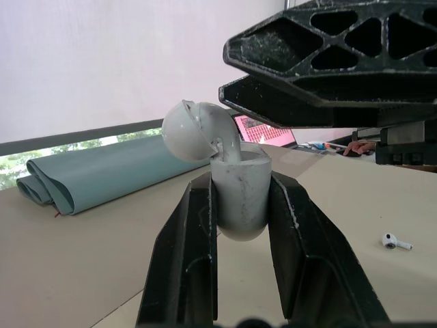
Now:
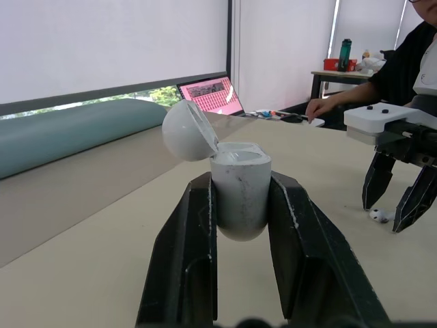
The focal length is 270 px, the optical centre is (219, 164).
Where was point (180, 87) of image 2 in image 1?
[235, 118]
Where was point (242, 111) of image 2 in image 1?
[295, 142]
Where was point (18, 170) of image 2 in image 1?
[95, 203]
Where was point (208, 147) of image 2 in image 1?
moved
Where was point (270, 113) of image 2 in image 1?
[324, 145]
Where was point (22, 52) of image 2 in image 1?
[96, 84]
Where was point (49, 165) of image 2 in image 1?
[122, 198]
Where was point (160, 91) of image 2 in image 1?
hidden
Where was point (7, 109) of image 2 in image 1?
[78, 137]
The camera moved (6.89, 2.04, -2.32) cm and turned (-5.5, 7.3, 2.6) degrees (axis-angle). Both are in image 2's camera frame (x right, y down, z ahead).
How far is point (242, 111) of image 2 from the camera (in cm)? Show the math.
In image 1: (295, 142)
Lens distortion: small
With the camera's turn undone = (295, 142) rotated by (5.5, -7.3, -2.6) degrees = (258, 114)
Parallax in x = 258 - 242 = 16 px
Pixels from centre = 258 - 219 = 39 px
Depth = (focal length × move right - pixels from centre × move ahead) / parallax = (270 × 6.89 - 39 × (-2.32)) / 16 = (1860.3 - (-90.48)) / 16 = 1950.78 / 16 = 121.9 cm
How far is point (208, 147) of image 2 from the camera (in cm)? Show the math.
In image 1: it moved, so can't triangulate
Depth ≈ 8.2 cm
